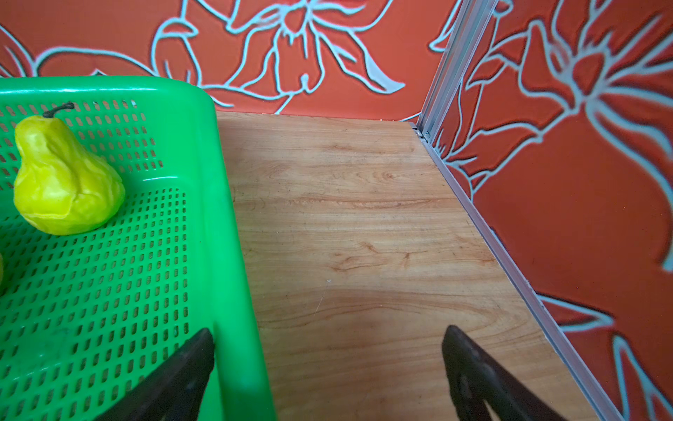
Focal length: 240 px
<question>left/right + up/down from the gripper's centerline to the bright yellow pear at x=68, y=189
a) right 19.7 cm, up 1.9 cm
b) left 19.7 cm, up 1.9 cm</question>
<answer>b)</answer>
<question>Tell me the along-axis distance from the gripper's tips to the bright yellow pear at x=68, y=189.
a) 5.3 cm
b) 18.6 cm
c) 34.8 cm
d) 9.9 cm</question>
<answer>d)</answer>
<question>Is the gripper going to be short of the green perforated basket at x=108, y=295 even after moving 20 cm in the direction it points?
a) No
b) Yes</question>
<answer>a)</answer>
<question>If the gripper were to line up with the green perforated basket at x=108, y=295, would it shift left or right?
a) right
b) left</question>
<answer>b)</answer>
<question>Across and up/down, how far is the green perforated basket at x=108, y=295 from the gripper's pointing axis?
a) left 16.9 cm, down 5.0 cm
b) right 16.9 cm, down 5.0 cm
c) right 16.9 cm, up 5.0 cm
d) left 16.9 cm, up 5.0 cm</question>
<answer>a)</answer>
